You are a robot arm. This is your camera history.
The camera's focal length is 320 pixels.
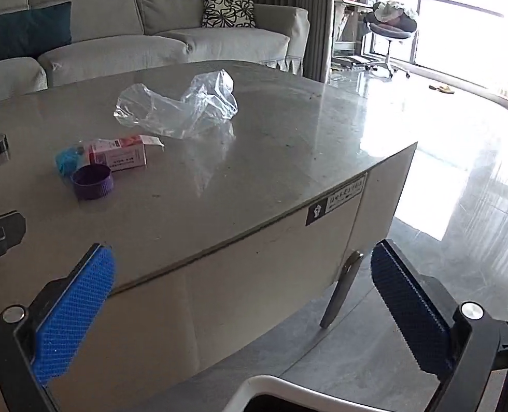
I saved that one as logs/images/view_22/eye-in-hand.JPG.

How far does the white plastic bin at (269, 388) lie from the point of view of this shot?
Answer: 28.1 cm
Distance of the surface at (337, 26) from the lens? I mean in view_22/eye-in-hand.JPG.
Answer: 305.2 cm
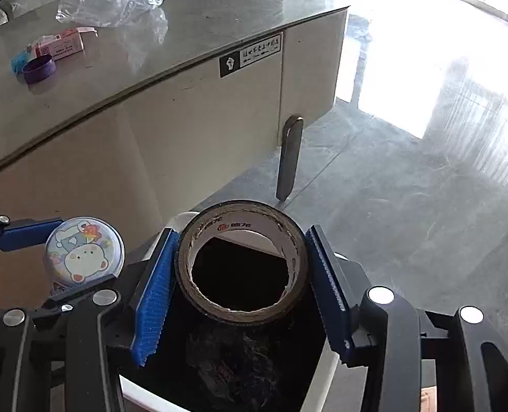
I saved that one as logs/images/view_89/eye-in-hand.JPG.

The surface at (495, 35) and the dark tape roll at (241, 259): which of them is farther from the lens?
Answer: the surface at (495, 35)
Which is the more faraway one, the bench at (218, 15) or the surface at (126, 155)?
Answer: the bench at (218, 15)
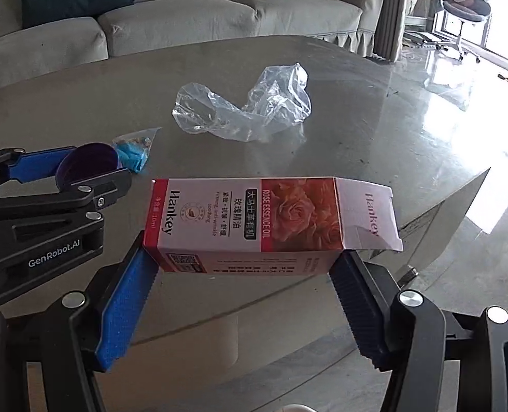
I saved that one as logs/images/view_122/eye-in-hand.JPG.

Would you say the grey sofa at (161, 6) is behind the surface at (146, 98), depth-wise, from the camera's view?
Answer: yep
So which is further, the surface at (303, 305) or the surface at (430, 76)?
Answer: the surface at (430, 76)
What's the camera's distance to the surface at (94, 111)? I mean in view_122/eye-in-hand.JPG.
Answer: 46.4 cm
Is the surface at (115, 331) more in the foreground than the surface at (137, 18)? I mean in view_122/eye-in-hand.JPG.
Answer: yep
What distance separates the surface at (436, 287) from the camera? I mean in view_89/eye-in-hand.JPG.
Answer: 57.7 cm
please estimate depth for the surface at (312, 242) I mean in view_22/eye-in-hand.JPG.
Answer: 39.8 cm
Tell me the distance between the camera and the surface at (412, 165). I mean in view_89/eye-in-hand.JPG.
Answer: 80.4 cm
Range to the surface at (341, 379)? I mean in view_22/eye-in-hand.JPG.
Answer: 55.5 cm
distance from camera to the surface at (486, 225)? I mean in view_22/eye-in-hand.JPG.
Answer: 96.5 cm
